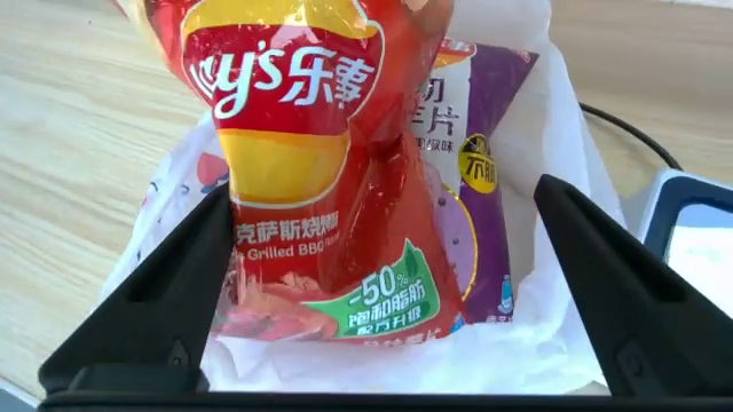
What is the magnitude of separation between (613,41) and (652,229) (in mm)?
273

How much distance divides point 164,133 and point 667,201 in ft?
1.295

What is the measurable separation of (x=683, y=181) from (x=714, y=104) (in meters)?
0.194

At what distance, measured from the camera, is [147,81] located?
39.5 cm

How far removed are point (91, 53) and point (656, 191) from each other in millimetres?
560

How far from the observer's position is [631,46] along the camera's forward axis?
1.230ft

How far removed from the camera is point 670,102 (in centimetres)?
33.5

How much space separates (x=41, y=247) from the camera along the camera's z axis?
0.987 feet

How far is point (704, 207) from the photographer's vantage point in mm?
205

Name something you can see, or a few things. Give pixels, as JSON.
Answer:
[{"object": "purple packet", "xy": [487, 206]}]

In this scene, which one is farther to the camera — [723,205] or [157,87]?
[157,87]

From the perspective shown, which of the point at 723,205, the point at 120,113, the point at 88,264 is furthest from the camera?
the point at 120,113

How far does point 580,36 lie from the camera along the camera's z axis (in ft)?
1.265

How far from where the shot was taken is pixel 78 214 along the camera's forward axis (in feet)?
1.029

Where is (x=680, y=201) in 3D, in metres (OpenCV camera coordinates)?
(0.178, -0.002, 0.208)

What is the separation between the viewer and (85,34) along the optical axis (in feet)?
1.483

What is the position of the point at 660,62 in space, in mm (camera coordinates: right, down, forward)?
(289, -141, 361)

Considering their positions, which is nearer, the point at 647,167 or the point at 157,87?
the point at 647,167
